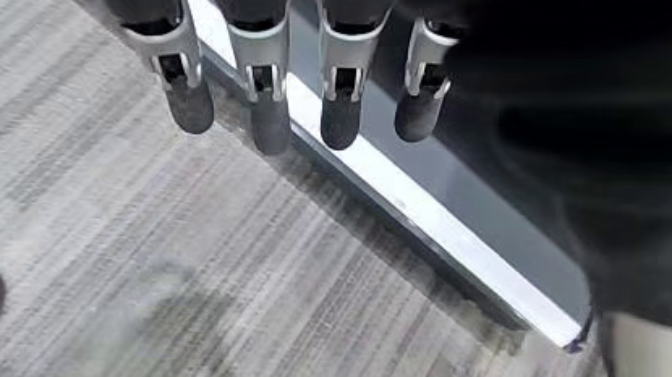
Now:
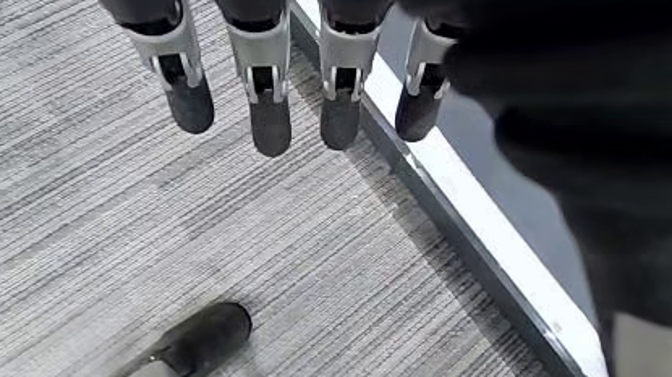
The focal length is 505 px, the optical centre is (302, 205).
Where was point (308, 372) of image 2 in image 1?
[189, 315]
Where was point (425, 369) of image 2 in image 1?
[304, 281]
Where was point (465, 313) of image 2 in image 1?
[332, 219]
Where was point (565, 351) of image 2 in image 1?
[419, 229]
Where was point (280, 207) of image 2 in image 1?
[121, 157]
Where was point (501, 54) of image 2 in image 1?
on the gripper
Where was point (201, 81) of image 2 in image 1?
on the gripper
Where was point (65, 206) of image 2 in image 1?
out of view
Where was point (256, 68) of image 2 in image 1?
on the gripper
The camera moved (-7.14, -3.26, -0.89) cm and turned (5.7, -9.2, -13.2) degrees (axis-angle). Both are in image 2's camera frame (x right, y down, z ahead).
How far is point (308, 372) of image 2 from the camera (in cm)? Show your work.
Same point in image 1: (189, 315)
Lens distortion: small
With the camera's turn undone = (189, 315) rotated by (-5.7, 9.2, 13.2) degrees = (242, 345)
Shift in x = 242 − 308 = -66 px
Pixels from centre = 242 − 302 = -60 px
Depth = (focal length × move right − pixels from centre × move ahead) / shift = (505 × (-7.14) − (-60) × (-0.89)) / (-66) = (-3605.7 − 53.4) / (-66) = -3659.1 / (-66) = 55.4 cm
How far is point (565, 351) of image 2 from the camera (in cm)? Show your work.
Same point in image 1: (419, 229)
Lens distortion: small
With the camera's turn undone = (419, 229) rotated by (-5.7, 9.2, 13.2) degrees = (495, 320)
Shift in x = 495 − 565 = -70 px
Pixels from centre = 495 − 302 = 193 px
Depth = (focal length × move right − pixels from centre × move ahead) / shift = (505 × (-7.14) − 193 × (-0.89)) / (-70) = (-3605.7 − (-171.77)) / (-70) = -3433.93 / (-70) = 49.1 cm
